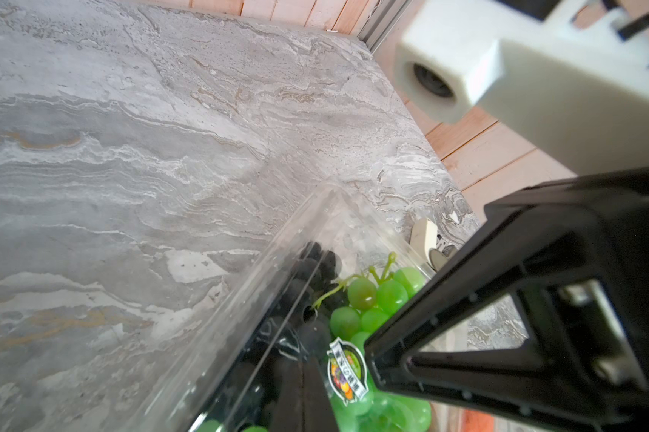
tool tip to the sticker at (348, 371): 1.0 in
